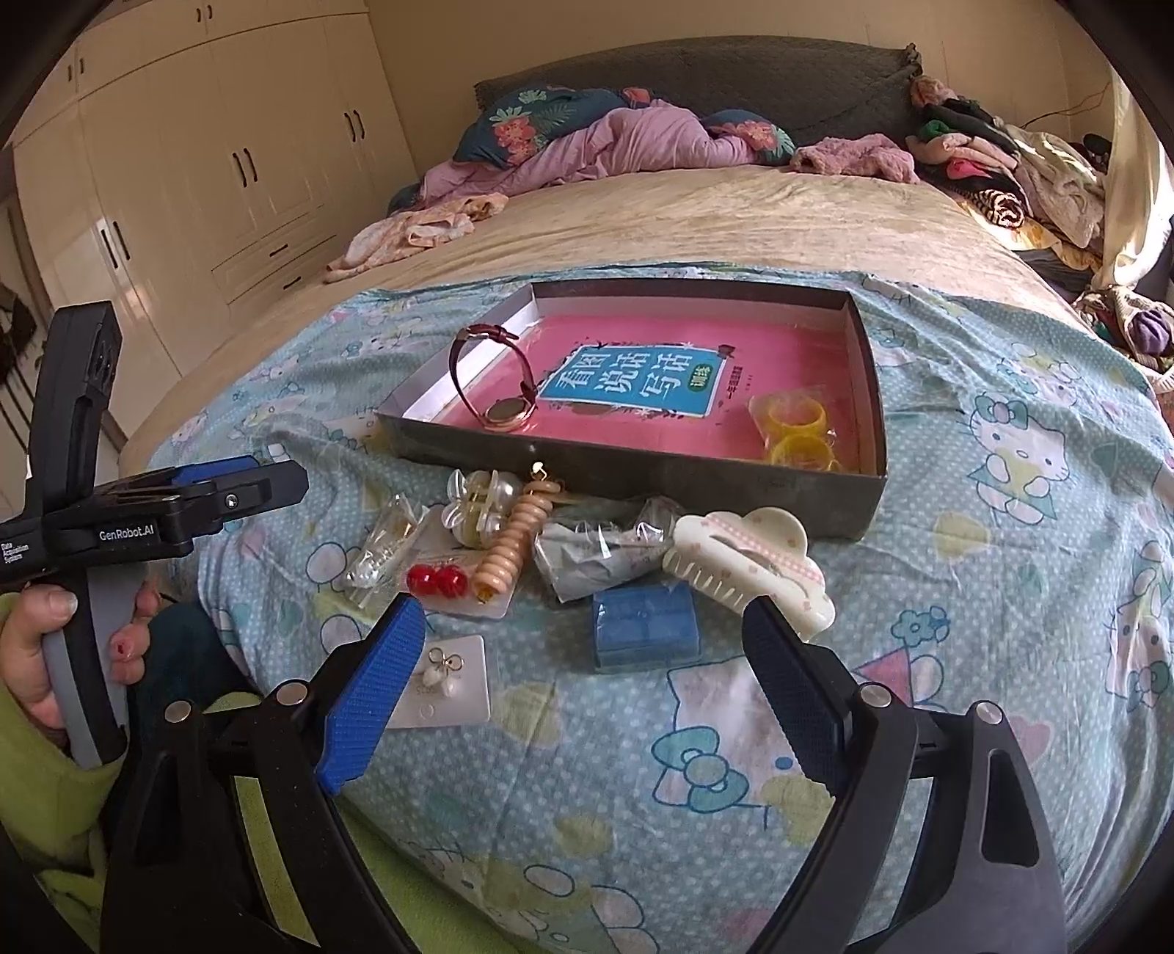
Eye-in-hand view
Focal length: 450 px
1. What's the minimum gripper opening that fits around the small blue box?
0.040m
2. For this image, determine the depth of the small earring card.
0.171m
